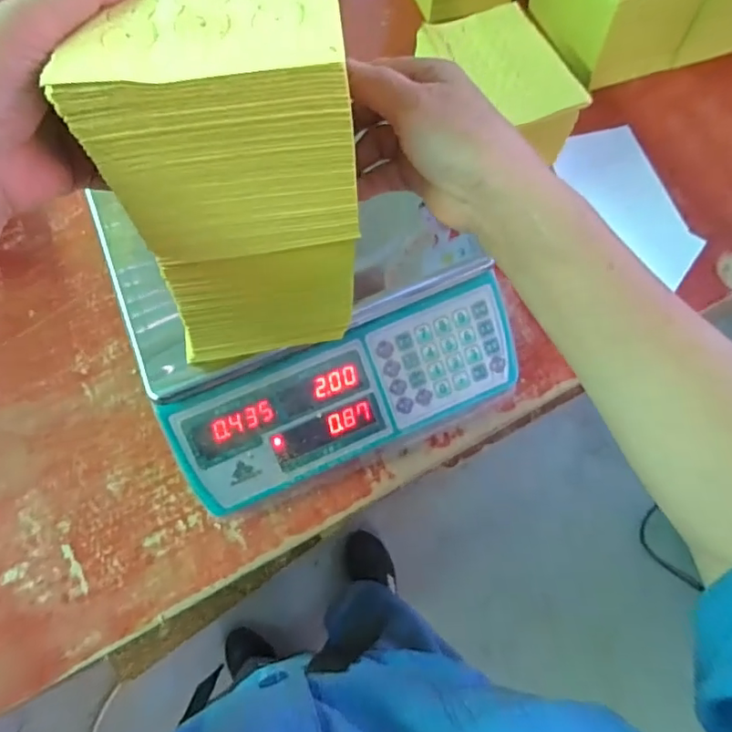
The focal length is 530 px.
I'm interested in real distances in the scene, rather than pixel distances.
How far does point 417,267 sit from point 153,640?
2.685 feet

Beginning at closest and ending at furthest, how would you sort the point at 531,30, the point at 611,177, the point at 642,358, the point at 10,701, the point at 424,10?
the point at 642,358, the point at 10,701, the point at 531,30, the point at 611,177, the point at 424,10

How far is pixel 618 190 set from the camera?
0.577 m

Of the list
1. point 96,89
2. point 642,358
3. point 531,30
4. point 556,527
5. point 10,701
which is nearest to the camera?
point 96,89

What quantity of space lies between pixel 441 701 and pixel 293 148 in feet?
0.891

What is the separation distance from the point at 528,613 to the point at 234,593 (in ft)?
2.402

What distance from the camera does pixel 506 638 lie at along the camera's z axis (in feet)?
4.363

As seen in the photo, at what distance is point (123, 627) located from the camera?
43.5 cm

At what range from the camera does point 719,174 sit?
58.6 centimetres

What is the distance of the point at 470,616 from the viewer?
4.468 ft

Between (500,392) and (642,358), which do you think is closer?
(642,358)

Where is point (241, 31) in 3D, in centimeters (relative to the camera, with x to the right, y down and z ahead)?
(-5.2, -13.9, 20.2)

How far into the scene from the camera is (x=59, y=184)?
0.242m

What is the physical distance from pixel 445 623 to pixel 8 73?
1427 millimetres

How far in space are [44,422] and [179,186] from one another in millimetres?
348

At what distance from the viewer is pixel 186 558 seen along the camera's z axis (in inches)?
17.88

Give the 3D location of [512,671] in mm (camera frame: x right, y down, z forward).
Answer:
(330, 687, 1311)

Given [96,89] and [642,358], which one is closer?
[96,89]

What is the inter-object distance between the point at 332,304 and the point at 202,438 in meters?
0.153

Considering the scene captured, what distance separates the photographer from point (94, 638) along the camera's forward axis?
43.3 cm

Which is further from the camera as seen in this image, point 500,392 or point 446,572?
point 446,572

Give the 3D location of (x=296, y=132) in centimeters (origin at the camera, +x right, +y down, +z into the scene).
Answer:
(-3.2, -10.6, 22.6)

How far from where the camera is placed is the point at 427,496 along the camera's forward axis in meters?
1.401
